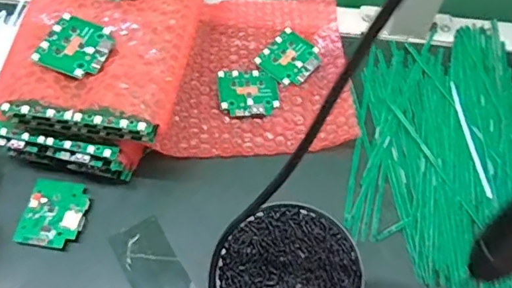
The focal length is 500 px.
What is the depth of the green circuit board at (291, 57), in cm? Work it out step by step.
Endpoints: (271, 77), (307, 40)
Physical span ≈ 5.4 cm
Span in pixels = √((307 − 271)² + (77 − 40)²) = 52 px
Distance = focal length × physical span / span in pixels = 500 × 5.4 / 52 = 51.9 cm
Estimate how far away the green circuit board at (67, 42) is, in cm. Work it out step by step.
Endpoints: (45, 36), (107, 60)
Physical span ≈ 5.5 cm
Span in pixels = √((107 − 45)² + (60 − 36)²) = 66 px
Distance = focal length × physical span / span in pixels = 500 × 5.5 / 66 = 41.7 cm
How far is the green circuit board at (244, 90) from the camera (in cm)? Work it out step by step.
Endpoints: (217, 94), (279, 94)
Physical span ≈ 6.2 cm
Span in pixels = 279 − 217 = 62 px
Distance = focal length × physical span / span in pixels = 500 × 6.2 / 62 = 50.0 cm
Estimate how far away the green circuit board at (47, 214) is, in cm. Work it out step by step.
Endpoints: (65, 181), (42, 248)
Physical span ≈ 6.2 cm
Span in pixels = √((65 − 42)² + (248 − 181)²) = 71 px
Distance = focal length × physical span / span in pixels = 500 × 6.2 / 71 = 43.7 cm
